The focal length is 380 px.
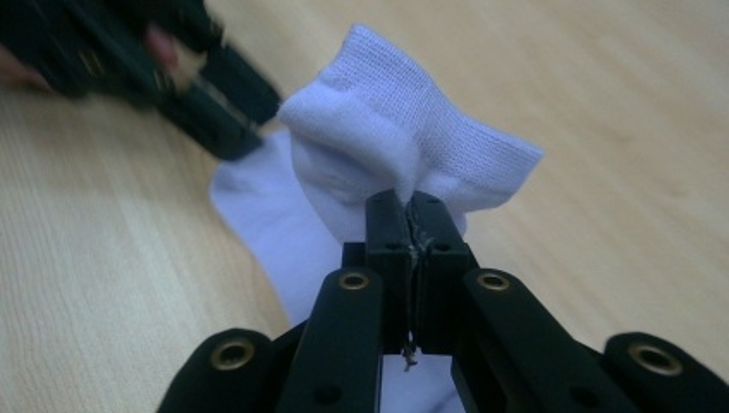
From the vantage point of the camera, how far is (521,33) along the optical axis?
0.263 m

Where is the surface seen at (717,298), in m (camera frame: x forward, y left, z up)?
(0.192, -0.183, -0.048)

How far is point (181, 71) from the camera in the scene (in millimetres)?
216

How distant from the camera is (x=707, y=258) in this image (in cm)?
20.2

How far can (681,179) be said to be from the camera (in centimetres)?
22.3

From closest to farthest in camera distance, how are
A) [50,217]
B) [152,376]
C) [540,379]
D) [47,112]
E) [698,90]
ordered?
[540,379] < [152,376] < [50,217] < [47,112] < [698,90]

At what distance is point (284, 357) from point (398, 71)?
7.2 cm

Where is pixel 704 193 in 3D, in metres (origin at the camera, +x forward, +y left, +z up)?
(0.220, -0.202, 0.007)

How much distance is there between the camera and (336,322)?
0.061 metres

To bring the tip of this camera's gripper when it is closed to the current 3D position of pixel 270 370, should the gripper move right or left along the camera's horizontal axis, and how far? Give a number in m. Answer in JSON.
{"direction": "left", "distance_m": 0.023}

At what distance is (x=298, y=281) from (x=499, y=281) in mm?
114

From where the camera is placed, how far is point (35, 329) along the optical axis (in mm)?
152

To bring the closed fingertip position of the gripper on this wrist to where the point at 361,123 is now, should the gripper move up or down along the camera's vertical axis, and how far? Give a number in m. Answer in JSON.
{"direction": "up", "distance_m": 0.028}

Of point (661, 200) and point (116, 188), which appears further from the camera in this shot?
point (661, 200)

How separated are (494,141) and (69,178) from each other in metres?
0.197

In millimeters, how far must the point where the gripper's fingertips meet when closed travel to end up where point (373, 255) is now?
36

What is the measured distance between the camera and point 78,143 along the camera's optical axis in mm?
190

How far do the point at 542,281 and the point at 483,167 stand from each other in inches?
4.18

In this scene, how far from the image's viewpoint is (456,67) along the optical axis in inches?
9.51

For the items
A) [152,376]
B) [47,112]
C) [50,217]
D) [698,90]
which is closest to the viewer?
[152,376]

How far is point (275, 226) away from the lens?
0.587 ft

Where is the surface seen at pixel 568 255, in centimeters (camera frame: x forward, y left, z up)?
(19.3, -10.6, -2.6)

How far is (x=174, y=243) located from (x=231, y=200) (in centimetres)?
3.2

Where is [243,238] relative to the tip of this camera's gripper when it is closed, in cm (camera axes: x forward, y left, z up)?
(6.3, 6.6, -0.9)

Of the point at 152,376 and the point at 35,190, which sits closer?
the point at 152,376

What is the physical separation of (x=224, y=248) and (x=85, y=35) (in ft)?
0.318

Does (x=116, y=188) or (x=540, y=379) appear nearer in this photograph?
(x=540, y=379)
